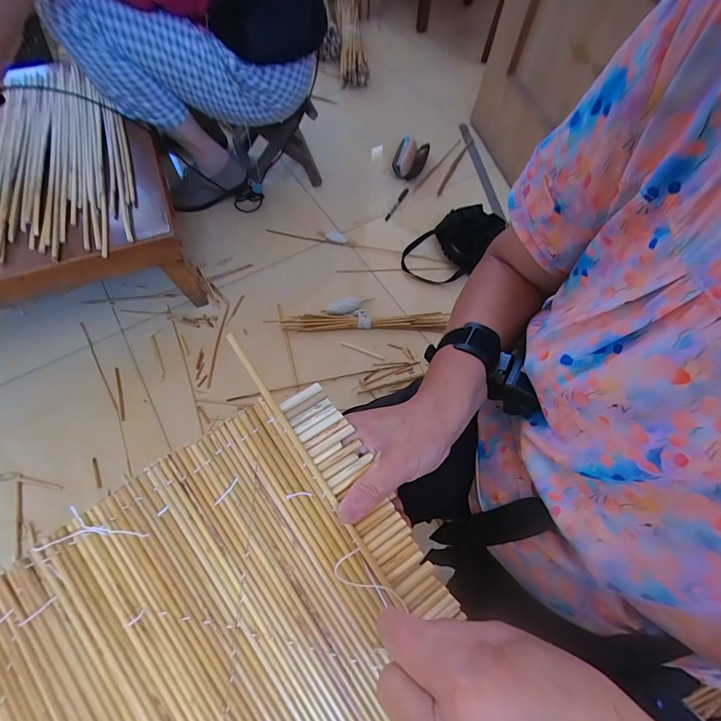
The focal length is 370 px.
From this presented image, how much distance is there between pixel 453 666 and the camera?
0.478 feet

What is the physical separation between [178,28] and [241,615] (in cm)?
92.0

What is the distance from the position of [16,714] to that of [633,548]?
381mm

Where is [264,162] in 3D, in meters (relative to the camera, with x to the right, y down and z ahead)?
(-0.305, -0.628, 1.170)

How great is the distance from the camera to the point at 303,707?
226mm

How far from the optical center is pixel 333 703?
228 mm

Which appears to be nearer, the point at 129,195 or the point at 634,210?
the point at 634,210

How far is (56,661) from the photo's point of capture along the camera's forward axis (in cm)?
21.3

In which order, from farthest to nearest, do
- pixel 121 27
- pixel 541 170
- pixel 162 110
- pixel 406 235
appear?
pixel 406 235, pixel 162 110, pixel 121 27, pixel 541 170

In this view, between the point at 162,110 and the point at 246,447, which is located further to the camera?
the point at 162,110

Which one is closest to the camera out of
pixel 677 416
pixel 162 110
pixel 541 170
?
pixel 677 416

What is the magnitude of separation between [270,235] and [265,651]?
954 millimetres

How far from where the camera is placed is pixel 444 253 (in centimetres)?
96.9

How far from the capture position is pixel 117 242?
0.66 m

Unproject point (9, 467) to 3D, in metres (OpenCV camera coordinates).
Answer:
(-0.685, 0.210, 0.719)

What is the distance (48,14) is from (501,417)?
967mm

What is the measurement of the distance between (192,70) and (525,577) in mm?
992

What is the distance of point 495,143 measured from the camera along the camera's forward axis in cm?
111.9

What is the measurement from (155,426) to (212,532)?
635 mm

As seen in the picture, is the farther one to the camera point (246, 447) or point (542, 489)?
point (542, 489)

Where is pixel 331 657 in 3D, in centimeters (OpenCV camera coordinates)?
(-1.9, 18.8, 23.4)

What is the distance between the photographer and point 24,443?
75.3 cm

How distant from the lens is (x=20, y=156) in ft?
2.35
